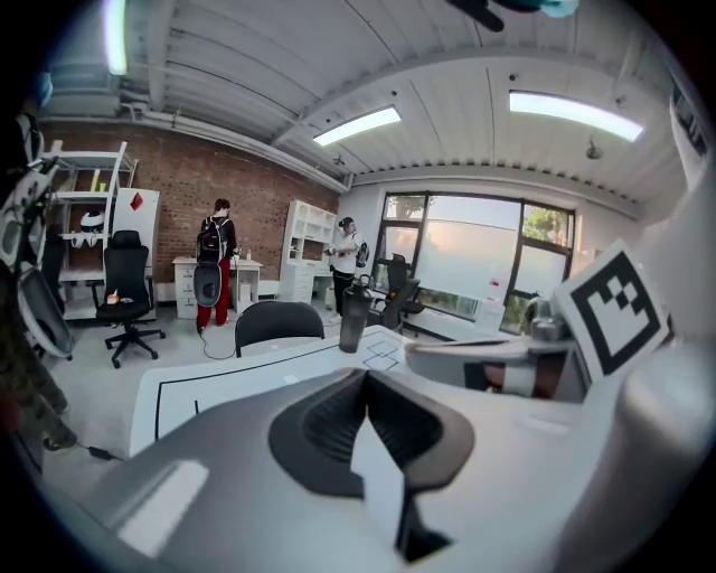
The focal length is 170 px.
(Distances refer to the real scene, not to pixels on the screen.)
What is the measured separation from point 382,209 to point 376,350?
3.532 meters

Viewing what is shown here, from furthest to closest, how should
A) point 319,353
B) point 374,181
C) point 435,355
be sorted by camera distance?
point 374,181, point 319,353, point 435,355

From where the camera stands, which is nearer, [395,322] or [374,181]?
[395,322]

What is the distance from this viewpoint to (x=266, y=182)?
2.520 m

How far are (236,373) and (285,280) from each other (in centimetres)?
296.7

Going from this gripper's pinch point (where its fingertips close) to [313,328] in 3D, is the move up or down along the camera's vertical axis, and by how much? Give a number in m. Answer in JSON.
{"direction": "down", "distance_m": 0.181}

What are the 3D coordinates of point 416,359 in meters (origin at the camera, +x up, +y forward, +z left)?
(-0.068, 0.144, -0.049)

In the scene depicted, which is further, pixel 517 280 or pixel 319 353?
pixel 517 280

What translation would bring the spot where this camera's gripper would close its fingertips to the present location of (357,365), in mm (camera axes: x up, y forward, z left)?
(-172, 340, 25)

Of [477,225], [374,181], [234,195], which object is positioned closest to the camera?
[234,195]

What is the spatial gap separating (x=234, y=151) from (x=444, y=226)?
387.1 centimetres

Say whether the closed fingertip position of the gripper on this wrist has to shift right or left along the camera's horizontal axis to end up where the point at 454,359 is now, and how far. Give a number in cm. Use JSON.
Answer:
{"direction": "right", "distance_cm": 6.1}

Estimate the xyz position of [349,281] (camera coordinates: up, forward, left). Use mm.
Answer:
(66, 2583, 212)

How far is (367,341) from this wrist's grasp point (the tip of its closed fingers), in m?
0.510

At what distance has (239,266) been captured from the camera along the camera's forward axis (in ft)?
6.813

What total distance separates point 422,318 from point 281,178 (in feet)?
11.947

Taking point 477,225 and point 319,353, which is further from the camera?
point 477,225

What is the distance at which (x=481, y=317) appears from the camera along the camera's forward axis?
199.0cm

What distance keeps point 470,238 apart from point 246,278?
3.885 metres

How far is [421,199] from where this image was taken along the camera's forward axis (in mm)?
3089

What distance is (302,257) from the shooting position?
3.421 metres

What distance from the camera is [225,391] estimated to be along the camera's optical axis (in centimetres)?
25.0

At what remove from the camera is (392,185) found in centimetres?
312.1

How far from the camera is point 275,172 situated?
8.464 ft

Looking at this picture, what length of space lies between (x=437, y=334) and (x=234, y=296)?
3.358 metres

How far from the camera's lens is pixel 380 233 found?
363.0 cm

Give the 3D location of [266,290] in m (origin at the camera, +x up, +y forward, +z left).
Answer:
(-0.091, 3.016, 1.872)
